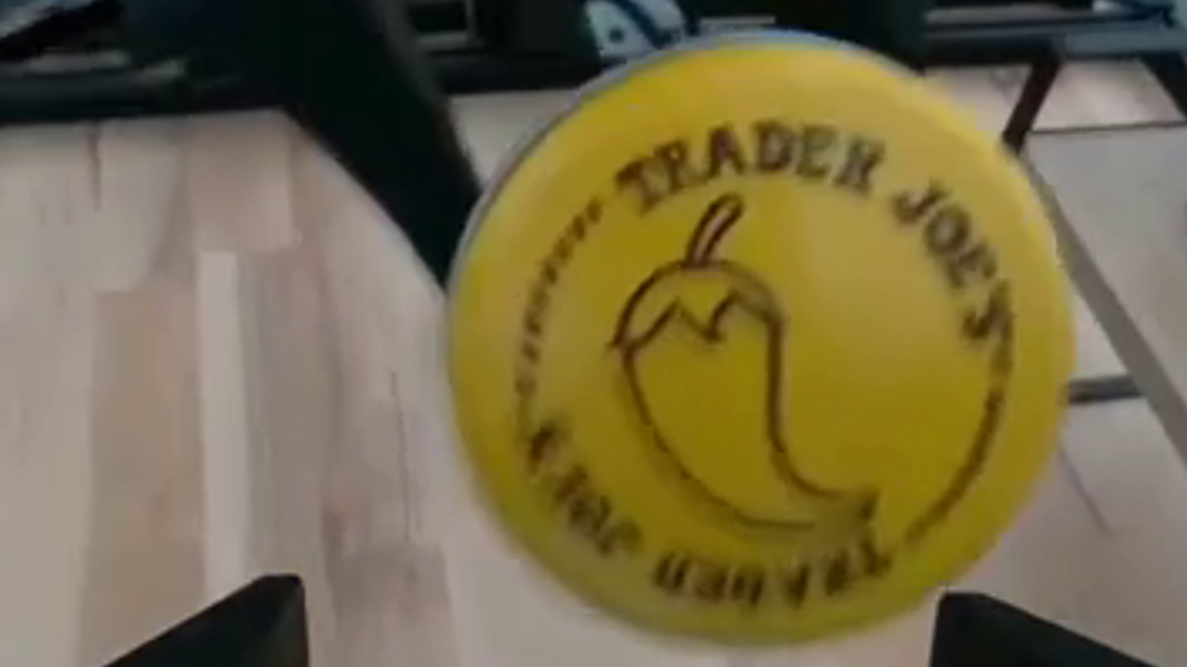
- The lid @ [762, 299] — how wide is it in reality? Answer in m.
- 0.048 metres
- Depth reading at the lid @ [762, 299]? Answer in m.
- 0.081 metres
